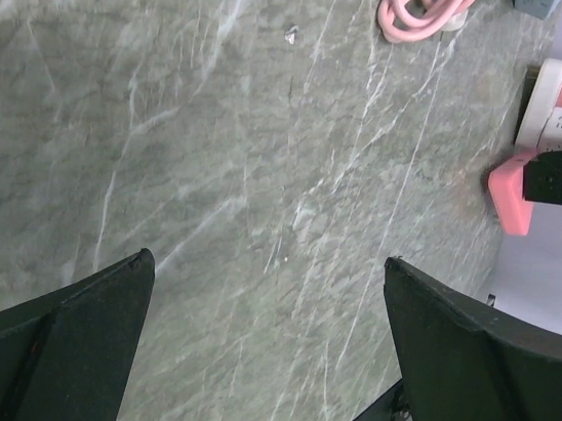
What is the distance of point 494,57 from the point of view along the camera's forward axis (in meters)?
0.49

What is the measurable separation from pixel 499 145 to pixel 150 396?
57.7 centimetres

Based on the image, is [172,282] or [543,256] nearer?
[172,282]

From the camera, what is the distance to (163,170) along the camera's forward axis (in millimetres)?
220

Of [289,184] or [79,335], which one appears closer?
[79,335]

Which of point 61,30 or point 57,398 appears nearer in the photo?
point 57,398

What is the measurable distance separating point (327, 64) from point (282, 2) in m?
0.06

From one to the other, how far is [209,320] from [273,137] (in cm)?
13.1

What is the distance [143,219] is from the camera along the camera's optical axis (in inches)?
8.61

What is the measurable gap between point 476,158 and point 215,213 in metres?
0.42

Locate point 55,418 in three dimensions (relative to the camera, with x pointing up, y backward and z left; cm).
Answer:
(-4.6, -8.8, 5.0)

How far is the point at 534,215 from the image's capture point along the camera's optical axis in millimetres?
730

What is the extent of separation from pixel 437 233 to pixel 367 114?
24.2 cm

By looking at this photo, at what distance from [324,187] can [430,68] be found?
17.7cm

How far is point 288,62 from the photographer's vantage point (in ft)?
0.86

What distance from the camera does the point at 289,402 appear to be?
1.221ft

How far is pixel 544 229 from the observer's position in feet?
2.38

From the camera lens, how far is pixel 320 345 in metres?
0.38

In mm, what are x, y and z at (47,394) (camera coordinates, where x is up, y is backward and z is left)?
(-40, -85, 50)

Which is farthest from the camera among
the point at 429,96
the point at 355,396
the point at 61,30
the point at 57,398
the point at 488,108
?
the point at 488,108

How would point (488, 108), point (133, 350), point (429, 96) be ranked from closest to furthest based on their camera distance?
point (133, 350) < point (429, 96) < point (488, 108)

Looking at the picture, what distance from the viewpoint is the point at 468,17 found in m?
0.42

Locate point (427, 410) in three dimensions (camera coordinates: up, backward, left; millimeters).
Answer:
(-52, -102, -38)
